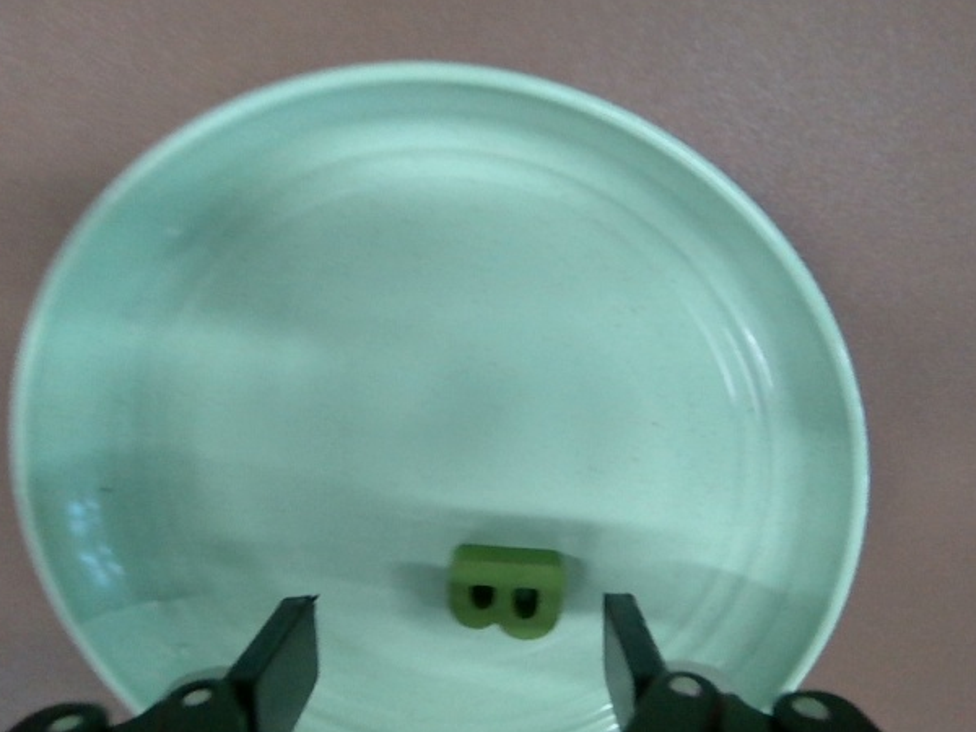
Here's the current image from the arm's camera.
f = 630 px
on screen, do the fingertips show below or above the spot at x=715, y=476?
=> below
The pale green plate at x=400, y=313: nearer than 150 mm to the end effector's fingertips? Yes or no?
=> yes
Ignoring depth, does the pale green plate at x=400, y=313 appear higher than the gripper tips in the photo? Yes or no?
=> yes
